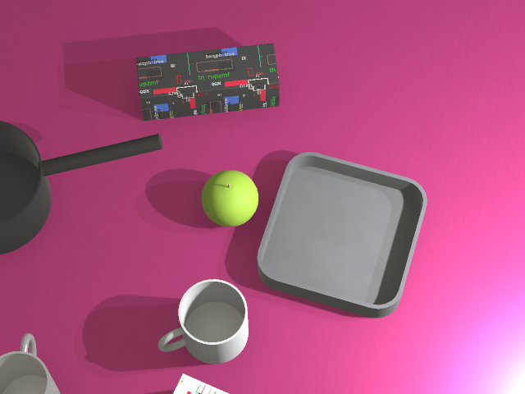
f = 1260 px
Operator: What's the camera's distance to pixel [18, 235] in meters?
Robot: 1.75
Operator: Distance of the mug @ [211, 322] relative to the box @ [208, 81] in meters?
Robot: 0.35
Operator: How far is pixel [188, 323] to the tray @ [342, 235] in meters?
Robot: 0.25
Operator: How far into the scene is the box @ [208, 81], counting from the camera in meters?
Robot: 1.81
Operator: Is the tray @ [342, 235] at less than 0.8 m from the camera?
Robot: no
Operator: Let me check the distance from pixel [59, 323] to pixel [478, 100]. Report lengths in meters.
Robot: 0.69
